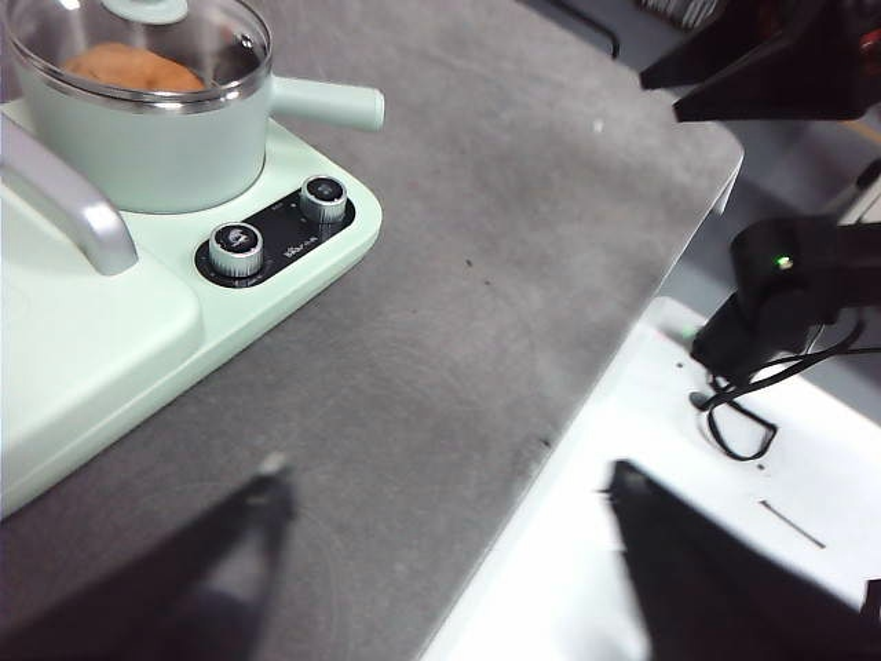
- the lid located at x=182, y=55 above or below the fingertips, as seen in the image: above
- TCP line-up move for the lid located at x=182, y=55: left by 17.3 centimeters and up by 9.5 centimeters
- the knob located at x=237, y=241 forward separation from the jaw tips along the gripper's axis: 29.5 centimeters
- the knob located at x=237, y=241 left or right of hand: left
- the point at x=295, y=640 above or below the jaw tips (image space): below
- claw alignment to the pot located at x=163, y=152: left by 17.8 centimeters and up by 3.9 centimeters
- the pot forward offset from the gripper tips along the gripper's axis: 29.5 centimeters
